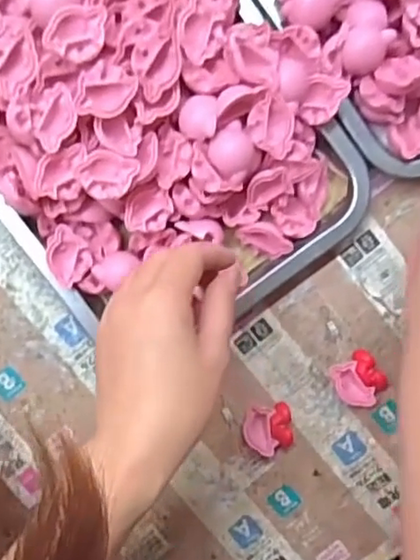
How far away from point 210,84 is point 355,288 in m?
0.168

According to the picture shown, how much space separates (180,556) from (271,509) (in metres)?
0.074

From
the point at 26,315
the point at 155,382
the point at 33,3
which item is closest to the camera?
the point at 155,382

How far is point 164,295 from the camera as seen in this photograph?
0.274m

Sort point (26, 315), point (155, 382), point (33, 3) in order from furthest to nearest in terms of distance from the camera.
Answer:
point (26, 315) → point (33, 3) → point (155, 382)

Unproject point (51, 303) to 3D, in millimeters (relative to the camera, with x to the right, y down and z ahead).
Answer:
(-110, 17, 410)

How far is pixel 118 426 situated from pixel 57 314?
0.161 metres

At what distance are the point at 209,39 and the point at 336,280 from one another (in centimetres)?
17.5

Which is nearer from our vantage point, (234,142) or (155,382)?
(155,382)

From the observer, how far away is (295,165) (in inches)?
15.32

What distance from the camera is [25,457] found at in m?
0.407

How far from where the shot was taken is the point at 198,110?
0.361 metres

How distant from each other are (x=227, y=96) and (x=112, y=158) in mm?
77

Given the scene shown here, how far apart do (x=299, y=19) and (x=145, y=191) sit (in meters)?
0.141

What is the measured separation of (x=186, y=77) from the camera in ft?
1.191

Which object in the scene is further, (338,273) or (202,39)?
(338,273)

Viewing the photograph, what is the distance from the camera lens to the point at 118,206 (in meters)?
0.383

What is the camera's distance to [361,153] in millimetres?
400

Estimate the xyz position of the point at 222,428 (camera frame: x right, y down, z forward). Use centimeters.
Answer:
(0.9, 10.6, 41.2)

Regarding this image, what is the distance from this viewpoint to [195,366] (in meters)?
0.272

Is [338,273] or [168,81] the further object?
[338,273]

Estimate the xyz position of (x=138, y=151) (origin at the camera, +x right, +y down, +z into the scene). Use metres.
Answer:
(-0.043, -0.076, 0.365)

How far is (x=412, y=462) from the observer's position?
273 mm
